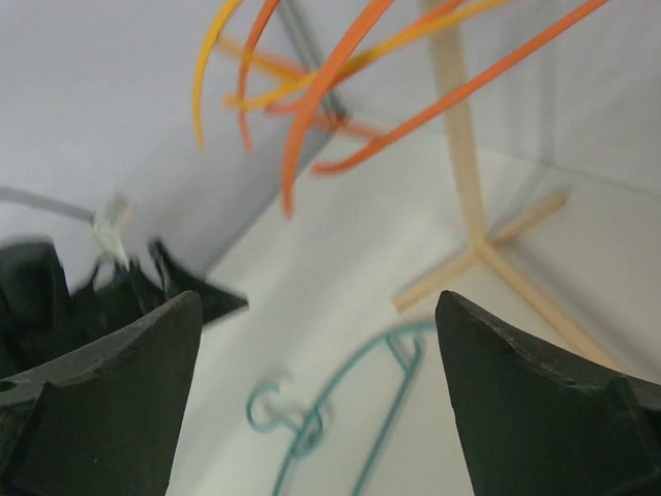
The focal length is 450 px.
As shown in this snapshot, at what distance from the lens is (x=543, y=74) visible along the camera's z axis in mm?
553

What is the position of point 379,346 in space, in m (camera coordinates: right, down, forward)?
(0.064, 0.131, 0.594)

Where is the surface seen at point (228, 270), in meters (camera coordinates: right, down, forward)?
(-0.177, 0.039, 0.771)

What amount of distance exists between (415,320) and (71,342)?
400mm

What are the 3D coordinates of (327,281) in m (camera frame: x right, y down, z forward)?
(-0.005, 0.051, 0.684)

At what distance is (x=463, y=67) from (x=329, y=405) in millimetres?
420

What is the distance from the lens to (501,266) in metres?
0.56

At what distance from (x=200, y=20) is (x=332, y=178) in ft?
1.08

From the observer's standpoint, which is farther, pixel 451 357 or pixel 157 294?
pixel 157 294

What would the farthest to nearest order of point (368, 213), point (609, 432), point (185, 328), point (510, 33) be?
point (368, 213) > point (510, 33) > point (185, 328) > point (609, 432)

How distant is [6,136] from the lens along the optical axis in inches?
22.37

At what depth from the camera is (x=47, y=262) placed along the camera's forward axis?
1.201 feet

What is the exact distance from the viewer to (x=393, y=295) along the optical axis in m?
0.63

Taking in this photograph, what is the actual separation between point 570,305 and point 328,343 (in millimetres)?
310

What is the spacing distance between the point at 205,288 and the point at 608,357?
0.43m

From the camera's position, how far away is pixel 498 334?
0.10 metres

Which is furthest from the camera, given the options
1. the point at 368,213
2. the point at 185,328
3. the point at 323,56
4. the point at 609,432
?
the point at 323,56

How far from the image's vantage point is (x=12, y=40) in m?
0.53

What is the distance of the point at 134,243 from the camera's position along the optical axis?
76.0 cm

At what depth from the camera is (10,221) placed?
0.61 meters

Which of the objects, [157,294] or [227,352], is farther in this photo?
[227,352]

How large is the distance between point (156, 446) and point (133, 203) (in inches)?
27.39

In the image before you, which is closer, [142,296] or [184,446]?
[142,296]
